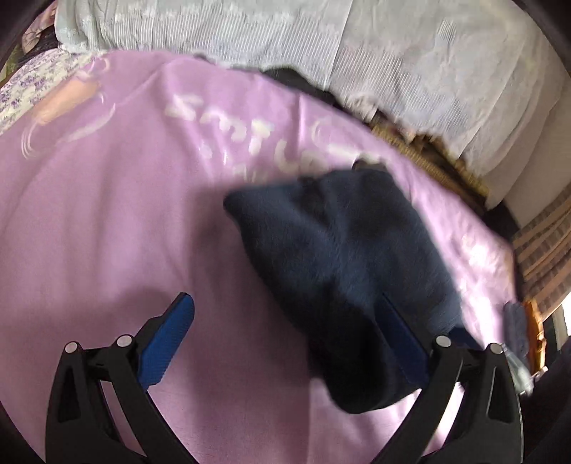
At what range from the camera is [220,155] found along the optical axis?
217 mm

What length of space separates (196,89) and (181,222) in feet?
0.791

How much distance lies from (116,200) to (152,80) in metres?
0.254

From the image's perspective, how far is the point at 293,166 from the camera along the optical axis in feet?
0.894

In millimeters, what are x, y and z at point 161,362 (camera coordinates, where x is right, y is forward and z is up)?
(-50, 67, -52)

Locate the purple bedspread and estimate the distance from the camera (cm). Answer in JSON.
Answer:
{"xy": [106, 232], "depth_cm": 12.5}

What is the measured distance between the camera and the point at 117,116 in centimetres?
18.3

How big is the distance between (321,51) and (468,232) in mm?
566

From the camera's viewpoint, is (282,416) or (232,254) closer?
(282,416)

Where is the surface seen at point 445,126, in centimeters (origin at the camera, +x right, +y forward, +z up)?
(45.8, 44.2, 30.6)

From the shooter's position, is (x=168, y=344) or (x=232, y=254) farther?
(x=232, y=254)

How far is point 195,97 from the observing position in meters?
0.252

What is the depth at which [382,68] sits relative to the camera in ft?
1.278

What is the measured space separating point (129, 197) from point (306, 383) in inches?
7.88

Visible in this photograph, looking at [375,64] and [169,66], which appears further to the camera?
[375,64]

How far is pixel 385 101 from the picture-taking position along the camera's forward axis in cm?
45.2

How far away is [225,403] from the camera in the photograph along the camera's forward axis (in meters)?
0.109

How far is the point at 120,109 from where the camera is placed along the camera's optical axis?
0.191 m

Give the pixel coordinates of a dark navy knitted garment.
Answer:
(342,264)
